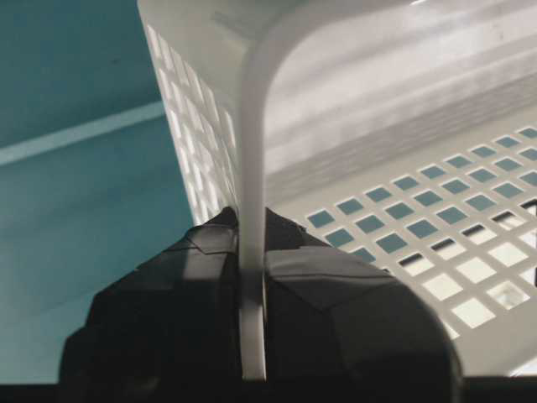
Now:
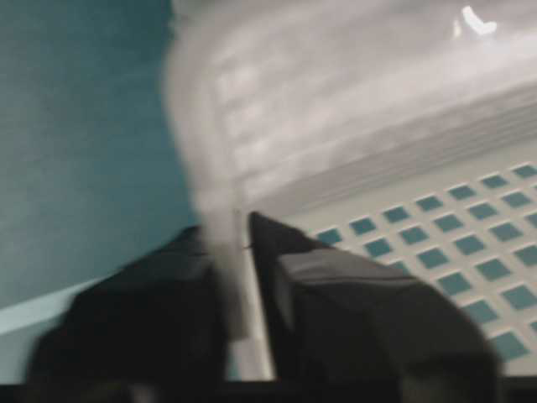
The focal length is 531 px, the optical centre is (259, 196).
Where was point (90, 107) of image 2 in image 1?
[22, 35]
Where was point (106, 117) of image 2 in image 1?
[30, 41]
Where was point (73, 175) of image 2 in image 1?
[13, 72]
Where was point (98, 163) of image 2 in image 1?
[26, 65]
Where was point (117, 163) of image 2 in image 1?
[36, 66]
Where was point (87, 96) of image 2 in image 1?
[21, 29]
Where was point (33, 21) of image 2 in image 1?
out of view
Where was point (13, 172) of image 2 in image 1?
out of view
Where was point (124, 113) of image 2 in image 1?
[39, 39]
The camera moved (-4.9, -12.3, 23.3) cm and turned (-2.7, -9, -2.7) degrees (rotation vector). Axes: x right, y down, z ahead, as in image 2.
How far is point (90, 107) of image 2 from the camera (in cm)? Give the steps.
Match in image 1: (22, 35)
Lens distortion: small
Corrected for the turn = (22, 35) rotated by (2.7, 9, 2.7) degrees = (121, 8)
Shift in y = 8 - 107 = -99 px
Pixels from centre = 8 - 196 = -188 px
Depth = (focal length * move down - pixels from centre * move ahead) / shift = (531 * (-12.3) - (-188) * 23.3) / (-99) = (-6531.3 - (-4380.4)) / (-99) = -2150.9 / (-99) = 21.7 cm
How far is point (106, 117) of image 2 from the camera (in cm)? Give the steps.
Match in image 1: (30, 41)
Lens distortion: small
Corrected for the turn = (30, 41) rotated by (2.7, 9, 2.7) degrees = (128, 14)
Shift in y = 14 - 117 = -103 px
Pixels from centre = 14 - 196 = -182 px
Depth = (focal length * move down - pixels from centre * move ahead) / shift = (531 * (-12.3) - (-182) * 23.3) / (-103) = (-6531.3 - (-4240.6)) / (-103) = -2290.7 / (-103) = 22.2 cm
